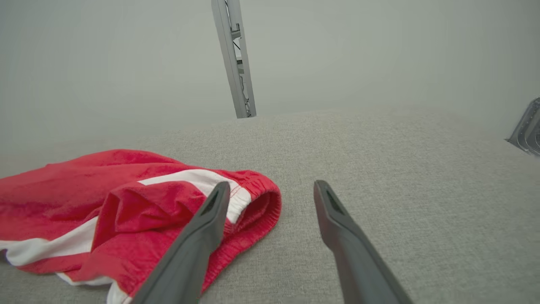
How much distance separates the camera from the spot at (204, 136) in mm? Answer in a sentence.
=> I'd estimate 336 mm.
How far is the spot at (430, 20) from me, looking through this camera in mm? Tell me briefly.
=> 529 mm, roughly.
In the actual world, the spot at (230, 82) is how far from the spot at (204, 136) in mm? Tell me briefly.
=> About 360 mm, straight-line.
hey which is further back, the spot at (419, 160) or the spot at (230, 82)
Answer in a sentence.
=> I think the spot at (230, 82).
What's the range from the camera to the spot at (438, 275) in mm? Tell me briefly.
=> About 136 mm from the camera.
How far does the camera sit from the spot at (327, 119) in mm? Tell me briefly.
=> About 349 mm from the camera.
